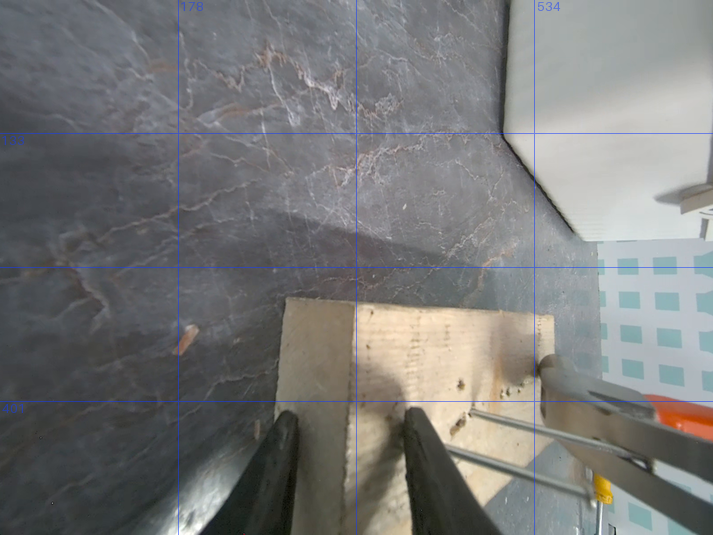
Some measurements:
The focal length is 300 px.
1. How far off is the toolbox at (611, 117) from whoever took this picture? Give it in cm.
About 21.0 cm
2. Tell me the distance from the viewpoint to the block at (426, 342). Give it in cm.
About 10.7 cm
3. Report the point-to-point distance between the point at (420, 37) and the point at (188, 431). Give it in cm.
About 21.9 cm
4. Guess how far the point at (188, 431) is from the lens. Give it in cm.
About 8.9 cm
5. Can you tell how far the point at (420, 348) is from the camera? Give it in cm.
About 10.4 cm
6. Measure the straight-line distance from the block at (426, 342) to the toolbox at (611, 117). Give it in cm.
About 22.2 cm
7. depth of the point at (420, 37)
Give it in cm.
About 18.1 cm
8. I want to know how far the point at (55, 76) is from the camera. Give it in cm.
About 6.9 cm
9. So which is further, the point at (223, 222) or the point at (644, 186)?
The point at (644, 186)
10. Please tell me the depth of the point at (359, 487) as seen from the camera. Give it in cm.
About 8.2 cm
